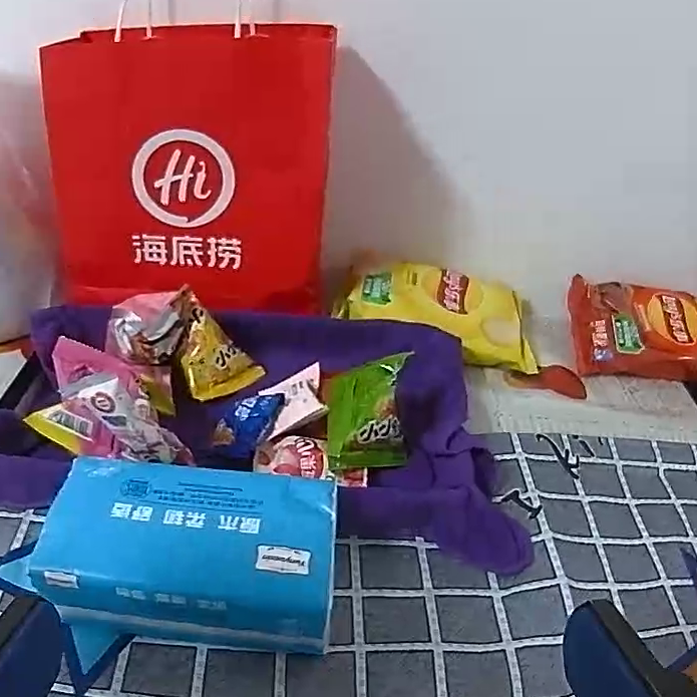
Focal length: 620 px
In the photo, does the red paper bag at column 188, row 140 lie right or left of the purple cloth-lined tray at column 438, row 498?
Answer:
left
The orange chip bag at column 644, row 331 is the destination. Which way should the red paper bag at column 188, row 140 be pushed: left or right?
Answer:
right
Horizontally in the image, is the orange chip bag at column 644, row 331 on the left or the right of the blue tissue pack at column 170, row 553?
Answer:
right
